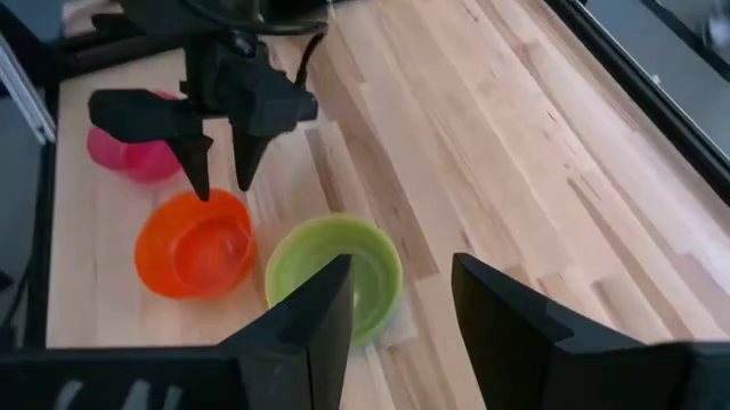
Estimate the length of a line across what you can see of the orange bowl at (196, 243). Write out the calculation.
Physical size ≈ 11.0 cm
Edges: (192, 192), (197, 296)
Apparent size = √((197 − 192)² + (296 − 192)²) = 104 px
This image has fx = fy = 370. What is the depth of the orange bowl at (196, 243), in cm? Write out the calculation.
Depth = focal length × physical size / apparent size = 370 × 11.0 / 104 = 39.1 cm
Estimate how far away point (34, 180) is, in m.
0.468
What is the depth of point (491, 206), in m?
0.416
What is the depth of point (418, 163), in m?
0.446
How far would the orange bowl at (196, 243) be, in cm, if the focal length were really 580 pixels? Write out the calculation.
Depth = focal length × physical size / apparent size = 580 × 11.0 / 104 = 61.3 cm
